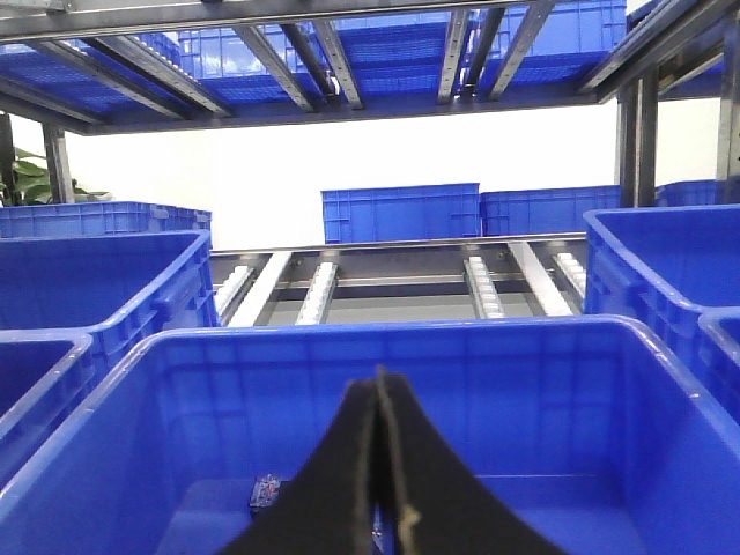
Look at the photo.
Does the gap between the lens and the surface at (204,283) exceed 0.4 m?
Yep
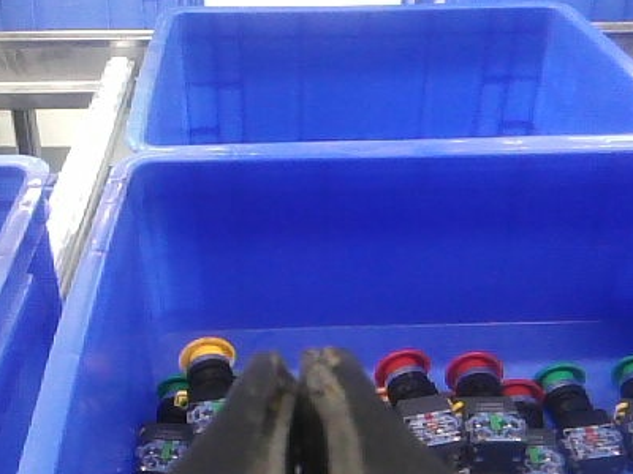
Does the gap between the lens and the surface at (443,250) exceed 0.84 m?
Nope
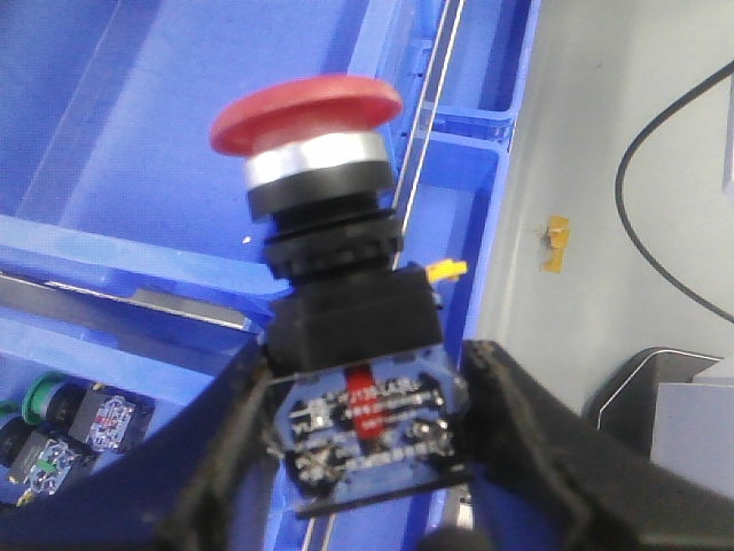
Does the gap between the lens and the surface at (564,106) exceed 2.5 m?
Nope
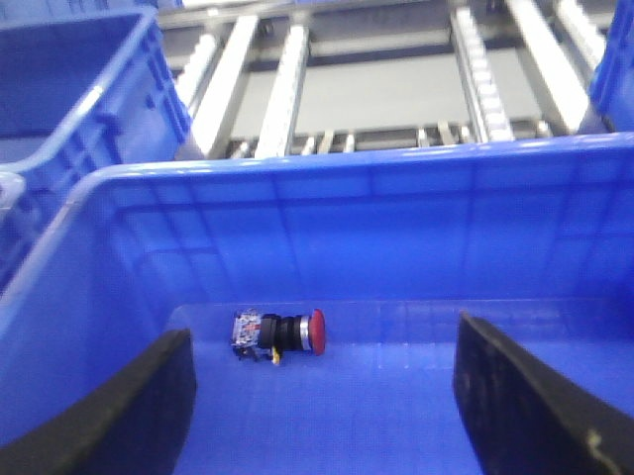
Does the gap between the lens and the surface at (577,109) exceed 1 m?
Nope
